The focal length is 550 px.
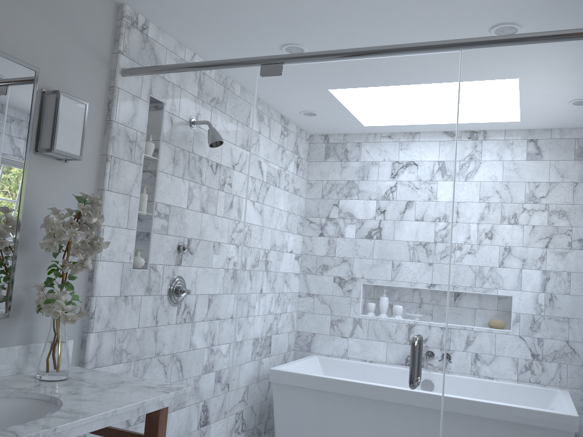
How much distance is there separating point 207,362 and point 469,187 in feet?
12.0

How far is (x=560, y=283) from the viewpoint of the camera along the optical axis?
5810mm

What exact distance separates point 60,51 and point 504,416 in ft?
14.1

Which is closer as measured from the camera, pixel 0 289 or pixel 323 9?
pixel 0 289

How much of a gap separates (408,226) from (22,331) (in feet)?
16.1

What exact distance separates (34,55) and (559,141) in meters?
6.10

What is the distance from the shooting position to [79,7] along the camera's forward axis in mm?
2407

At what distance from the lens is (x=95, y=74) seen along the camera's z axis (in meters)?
2.51

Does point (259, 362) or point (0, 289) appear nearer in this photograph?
point (0, 289)

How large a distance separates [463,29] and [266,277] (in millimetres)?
3934

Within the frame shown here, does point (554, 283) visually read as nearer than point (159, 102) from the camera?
Yes

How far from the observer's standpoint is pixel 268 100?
277 inches

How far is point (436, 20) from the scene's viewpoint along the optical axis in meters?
2.52

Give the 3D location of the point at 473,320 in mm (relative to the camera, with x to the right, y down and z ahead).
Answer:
(1936, 1087, 5821)

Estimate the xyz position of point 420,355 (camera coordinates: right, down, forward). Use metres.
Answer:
(0.88, 0.93, 3.72)

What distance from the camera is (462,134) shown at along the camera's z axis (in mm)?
6894

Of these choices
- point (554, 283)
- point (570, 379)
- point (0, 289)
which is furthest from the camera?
point (554, 283)

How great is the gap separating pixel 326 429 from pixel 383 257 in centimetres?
215

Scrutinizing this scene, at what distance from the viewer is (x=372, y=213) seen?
664 cm

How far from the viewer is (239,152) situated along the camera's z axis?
21.4ft

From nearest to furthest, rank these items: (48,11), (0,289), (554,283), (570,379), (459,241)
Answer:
(0,289), (48,11), (570,379), (554,283), (459,241)

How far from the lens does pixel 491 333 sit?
222 inches

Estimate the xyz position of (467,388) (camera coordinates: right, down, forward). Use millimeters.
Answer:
(1727, 1675, 5373)
